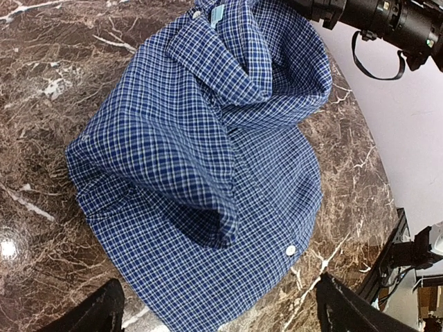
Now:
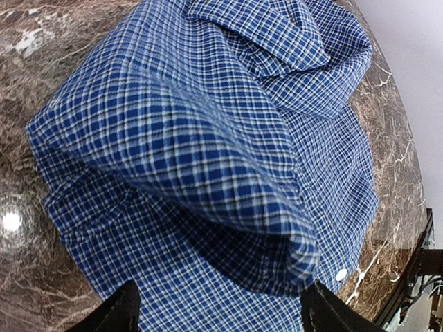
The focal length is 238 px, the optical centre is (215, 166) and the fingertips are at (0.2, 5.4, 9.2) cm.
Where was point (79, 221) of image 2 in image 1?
[98, 208]
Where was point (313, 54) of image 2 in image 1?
[251, 96]
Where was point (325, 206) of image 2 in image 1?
[271, 198]
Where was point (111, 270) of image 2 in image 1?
[119, 241]
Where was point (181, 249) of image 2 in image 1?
[166, 226]
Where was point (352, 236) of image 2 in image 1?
[296, 220]
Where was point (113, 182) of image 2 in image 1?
[120, 184]
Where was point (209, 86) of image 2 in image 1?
[180, 118]
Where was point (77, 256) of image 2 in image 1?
[97, 230]
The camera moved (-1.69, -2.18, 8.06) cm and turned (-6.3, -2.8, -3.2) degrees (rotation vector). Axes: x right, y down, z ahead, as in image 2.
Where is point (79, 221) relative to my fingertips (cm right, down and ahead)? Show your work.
Same point in image 1: (98, 208)
Lens distortion: noticeable, but triangulation still works here
Without the rotation = (98, 208) rotated by (6.3, 2.8, 3.2) degrees = (112, 175)
Disparity in y = 175 - 221 = -46 px
Pixels from centre = 175 - 166 = 9 px
Depth = (focal length * move down - pixels from centre * move ahead) / disparity = (238 * (-2.18) - 9 * 8.06) / (-46) = (-518.84 - 72.54) / (-46) = -591.38 / (-46) = 12.9 cm
Right of the camera ≈ -8.5 cm
Down from the camera ≈ 3.4 cm
From the fingertips = (right, down, depth) - fingertips = (-8.5, 3.4, 12.9) - (0.2, 5.4, 9.2) = (-8.7, -2.0, 3.7) cm
Between the fingers? no
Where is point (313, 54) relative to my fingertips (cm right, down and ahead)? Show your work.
Same point in image 1: (251, 96)
Lens distortion: too large to triangulate
Depth ≈ 15.3 cm
Right of the camera ≈ 7.3 cm
Down from the camera ≈ -8.3 cm
From the fingertips = (right, down, depth) - fingertips = (7.3, -8.3, 15.3) - (0.2, 5.4, 9.2) = (7.1, -13.7, 6.1) cm
Between the fingers? no
